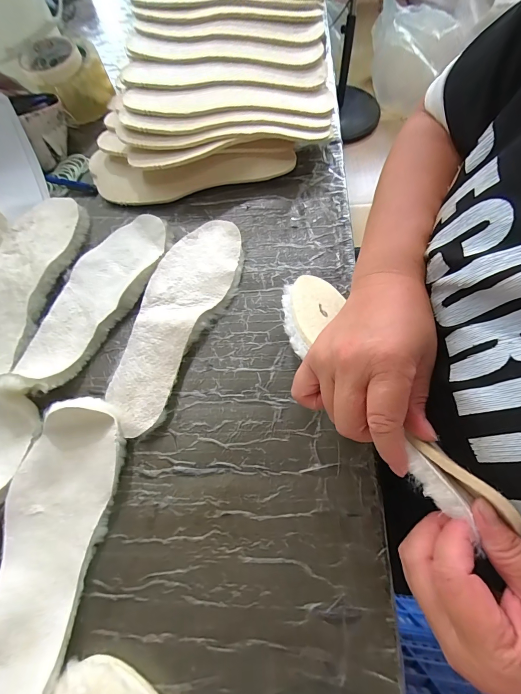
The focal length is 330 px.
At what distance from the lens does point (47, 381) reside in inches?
13.28

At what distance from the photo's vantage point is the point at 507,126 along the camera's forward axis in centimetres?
20.5

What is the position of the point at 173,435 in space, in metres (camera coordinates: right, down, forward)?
(-0.090, 0.092, 0.338)

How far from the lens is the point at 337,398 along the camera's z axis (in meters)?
0.213

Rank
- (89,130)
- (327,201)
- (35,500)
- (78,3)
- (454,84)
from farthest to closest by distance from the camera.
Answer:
(78,3) → (89,130) → (327,201) → (35,500) → (454,84)

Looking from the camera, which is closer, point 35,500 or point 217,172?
point 35,500

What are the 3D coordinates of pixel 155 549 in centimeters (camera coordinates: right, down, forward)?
(-9.6, 18.6, 29.8)

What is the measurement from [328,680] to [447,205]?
14.64 inches

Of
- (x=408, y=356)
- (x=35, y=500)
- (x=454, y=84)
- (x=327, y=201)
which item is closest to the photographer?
(x=408, y=356)

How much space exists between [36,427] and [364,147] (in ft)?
5.570

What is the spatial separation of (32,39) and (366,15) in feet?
7.636

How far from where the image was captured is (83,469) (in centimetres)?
31.4

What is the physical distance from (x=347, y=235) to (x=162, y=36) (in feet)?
1.269

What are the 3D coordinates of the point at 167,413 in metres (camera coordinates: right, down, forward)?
(-0.096, 0.069, 0.342)

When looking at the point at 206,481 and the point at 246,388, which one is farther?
the point at 246,388

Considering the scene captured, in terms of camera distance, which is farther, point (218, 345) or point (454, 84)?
point (218, 345)

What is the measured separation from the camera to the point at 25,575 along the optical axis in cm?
28.3

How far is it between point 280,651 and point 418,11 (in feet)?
7.089

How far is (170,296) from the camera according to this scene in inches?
15.05

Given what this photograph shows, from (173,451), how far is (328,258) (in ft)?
0.923

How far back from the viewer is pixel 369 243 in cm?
26.8

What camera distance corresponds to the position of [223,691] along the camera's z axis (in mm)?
255

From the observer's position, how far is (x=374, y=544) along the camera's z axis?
0.282 m
